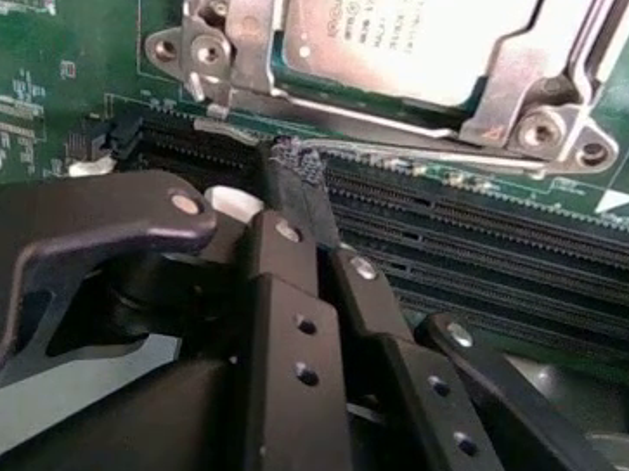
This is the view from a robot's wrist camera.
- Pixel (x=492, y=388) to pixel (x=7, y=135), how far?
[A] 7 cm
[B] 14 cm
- B
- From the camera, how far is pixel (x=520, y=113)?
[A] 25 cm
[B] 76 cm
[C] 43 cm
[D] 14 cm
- D
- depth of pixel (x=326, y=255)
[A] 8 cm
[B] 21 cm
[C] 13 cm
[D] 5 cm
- C
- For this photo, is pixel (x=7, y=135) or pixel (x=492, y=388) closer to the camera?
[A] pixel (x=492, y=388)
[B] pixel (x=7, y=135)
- A
